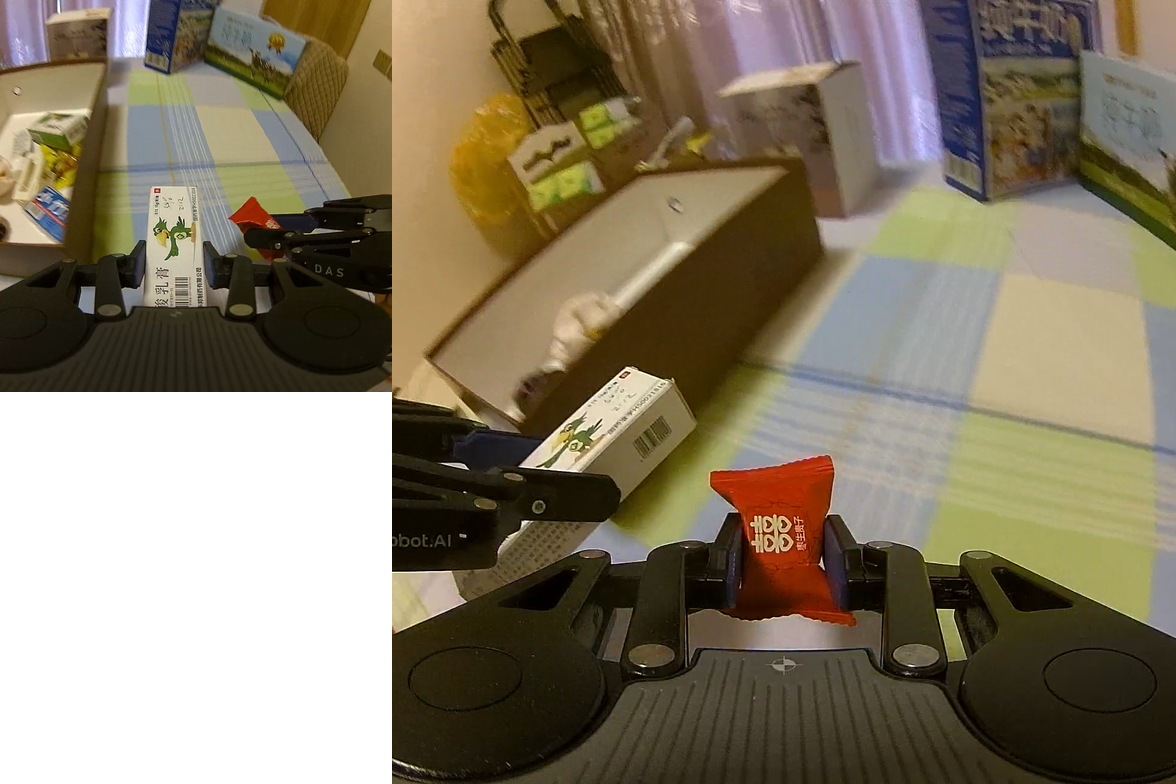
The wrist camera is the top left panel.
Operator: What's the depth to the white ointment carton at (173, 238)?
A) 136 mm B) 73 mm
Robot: A) 136 mm
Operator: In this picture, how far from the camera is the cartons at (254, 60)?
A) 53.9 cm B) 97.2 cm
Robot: A) 53.9 cm
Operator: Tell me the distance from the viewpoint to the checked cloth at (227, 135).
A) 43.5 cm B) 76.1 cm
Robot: A) 43.5 cm
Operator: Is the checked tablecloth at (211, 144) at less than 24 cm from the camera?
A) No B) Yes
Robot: A) No
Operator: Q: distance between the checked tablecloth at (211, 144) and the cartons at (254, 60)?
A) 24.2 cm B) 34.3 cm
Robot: B) 34.3 cm
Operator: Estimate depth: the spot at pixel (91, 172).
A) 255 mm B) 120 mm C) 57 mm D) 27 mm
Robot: A) 255 mm
